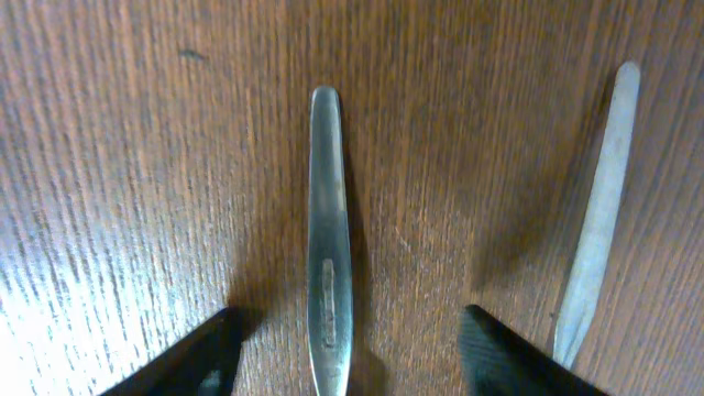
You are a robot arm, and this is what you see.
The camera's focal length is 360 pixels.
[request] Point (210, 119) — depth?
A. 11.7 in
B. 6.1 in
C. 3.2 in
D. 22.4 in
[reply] C
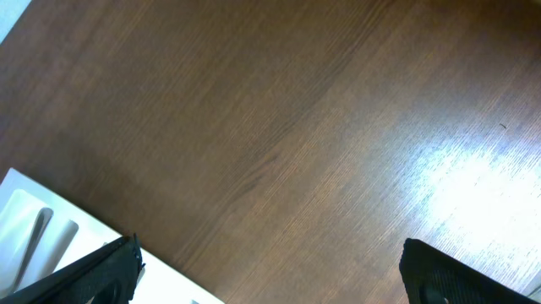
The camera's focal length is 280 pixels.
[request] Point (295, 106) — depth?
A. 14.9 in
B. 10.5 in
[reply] A
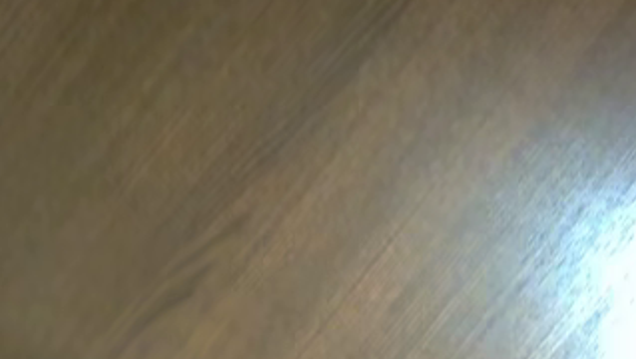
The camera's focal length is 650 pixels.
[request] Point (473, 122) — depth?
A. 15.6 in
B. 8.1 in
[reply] A
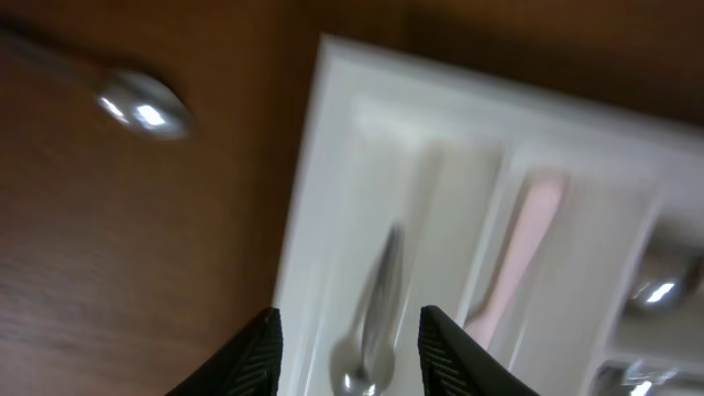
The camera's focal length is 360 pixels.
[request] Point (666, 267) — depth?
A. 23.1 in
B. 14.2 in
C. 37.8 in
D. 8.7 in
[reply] D
